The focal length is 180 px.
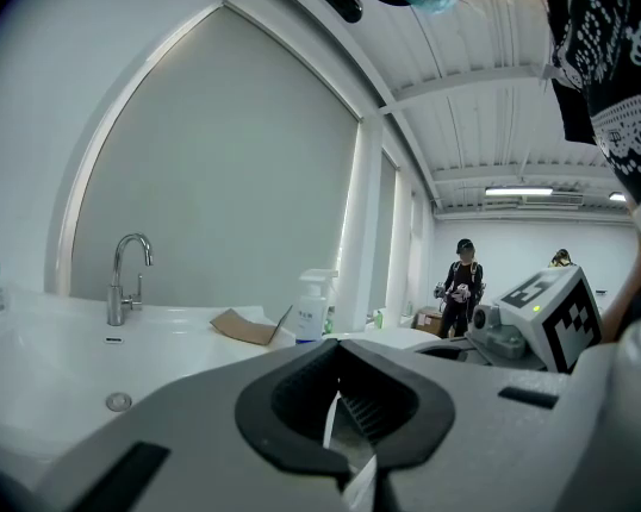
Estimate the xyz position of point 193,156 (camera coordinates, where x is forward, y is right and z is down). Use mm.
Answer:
(633, -556, -424)

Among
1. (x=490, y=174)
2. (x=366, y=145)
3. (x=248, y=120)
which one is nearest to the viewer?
(x=248, y=120)

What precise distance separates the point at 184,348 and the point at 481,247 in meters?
4.069

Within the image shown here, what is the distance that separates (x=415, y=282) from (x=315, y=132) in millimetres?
2493

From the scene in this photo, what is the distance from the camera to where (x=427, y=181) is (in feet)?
8.856

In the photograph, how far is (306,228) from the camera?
1.151 meters

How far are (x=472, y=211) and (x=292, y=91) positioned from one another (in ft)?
11.862

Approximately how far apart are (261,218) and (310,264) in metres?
0.448

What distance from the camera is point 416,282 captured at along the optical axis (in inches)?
101.46

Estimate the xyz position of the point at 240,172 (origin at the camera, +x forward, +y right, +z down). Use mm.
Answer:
(803, -401, -410)

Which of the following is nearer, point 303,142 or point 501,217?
point 303,142

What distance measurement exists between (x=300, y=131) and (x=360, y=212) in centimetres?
76.9

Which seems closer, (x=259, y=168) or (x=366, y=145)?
(x=259, y=168)

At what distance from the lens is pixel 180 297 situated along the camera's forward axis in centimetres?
64.0

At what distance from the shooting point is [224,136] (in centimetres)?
71.7

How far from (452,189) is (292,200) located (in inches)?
126.78

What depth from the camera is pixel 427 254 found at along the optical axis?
9.201 feet

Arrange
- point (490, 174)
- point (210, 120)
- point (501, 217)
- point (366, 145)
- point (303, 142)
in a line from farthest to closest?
point (501, 217) → point (490, 174) → point (366, 145) → point (303, 142) → point (210, 120)

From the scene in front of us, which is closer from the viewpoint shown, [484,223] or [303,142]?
[303,142]

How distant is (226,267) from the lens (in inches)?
31.25

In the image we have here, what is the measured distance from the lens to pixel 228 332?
1.657ft

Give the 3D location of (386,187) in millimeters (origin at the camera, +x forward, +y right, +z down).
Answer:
(2062, 820, -866)

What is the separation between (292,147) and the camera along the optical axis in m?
1.023
